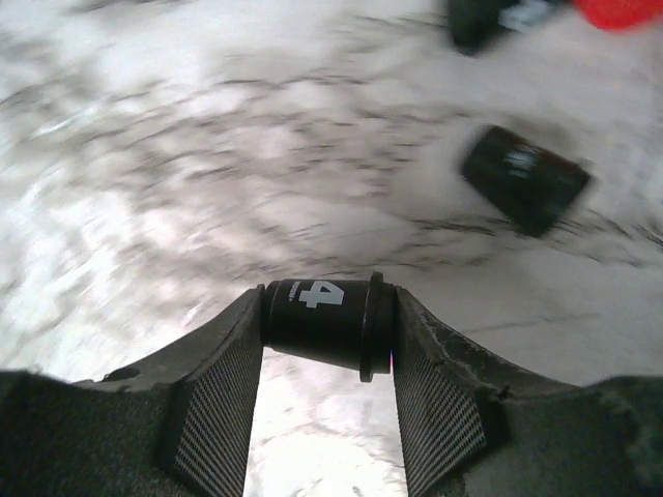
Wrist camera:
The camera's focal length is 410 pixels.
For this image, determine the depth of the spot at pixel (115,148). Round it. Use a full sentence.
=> The camera is separated from the spot at pixel (115,148) by 8in.
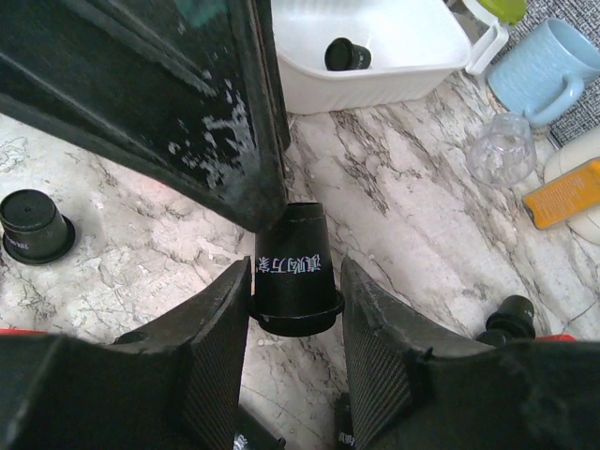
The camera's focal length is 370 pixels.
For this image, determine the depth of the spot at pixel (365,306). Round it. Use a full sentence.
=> The camera is separated from the spot at pixel (365,306) by 4in.
